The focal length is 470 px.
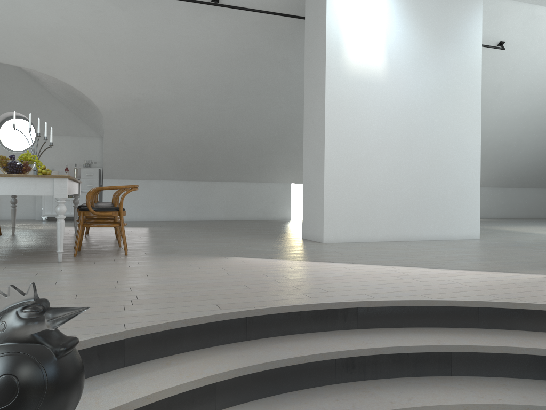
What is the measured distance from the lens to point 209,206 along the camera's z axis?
10965mm

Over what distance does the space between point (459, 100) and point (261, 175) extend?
5.20 meters

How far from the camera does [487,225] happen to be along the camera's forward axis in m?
10.7

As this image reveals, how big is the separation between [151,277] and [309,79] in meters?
4.18

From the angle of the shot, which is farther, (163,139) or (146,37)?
(163,139)

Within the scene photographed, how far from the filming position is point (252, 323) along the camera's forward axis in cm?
269

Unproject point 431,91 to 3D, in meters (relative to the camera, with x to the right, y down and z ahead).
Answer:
(2.33, -1.45, 6.93)

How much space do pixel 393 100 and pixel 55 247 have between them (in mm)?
4804

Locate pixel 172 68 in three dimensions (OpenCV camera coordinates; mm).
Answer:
(-1733, -2113, 8148)

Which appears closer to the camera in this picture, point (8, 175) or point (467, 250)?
point (8, 175)

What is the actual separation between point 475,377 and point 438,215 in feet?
15.0

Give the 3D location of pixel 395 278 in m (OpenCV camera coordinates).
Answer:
(0.96, 0.69, 3.72)

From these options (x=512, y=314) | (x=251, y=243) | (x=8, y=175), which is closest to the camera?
(x=512, y=314)

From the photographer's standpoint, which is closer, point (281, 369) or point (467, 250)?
point (281, 369)

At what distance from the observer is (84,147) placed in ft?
35.1

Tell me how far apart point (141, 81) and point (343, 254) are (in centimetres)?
506

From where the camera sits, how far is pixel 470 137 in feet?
23.5

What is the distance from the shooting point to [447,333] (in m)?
2.86

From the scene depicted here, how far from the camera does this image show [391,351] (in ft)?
8.54

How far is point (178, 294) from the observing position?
306 cm

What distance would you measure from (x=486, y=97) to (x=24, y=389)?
11.0 meters

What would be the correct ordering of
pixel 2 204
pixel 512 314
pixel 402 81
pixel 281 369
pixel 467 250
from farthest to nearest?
pixel 2 204
pixel 402 81
pixel 467 250
pixel 512 314
pixel 281 369

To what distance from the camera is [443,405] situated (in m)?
2.28
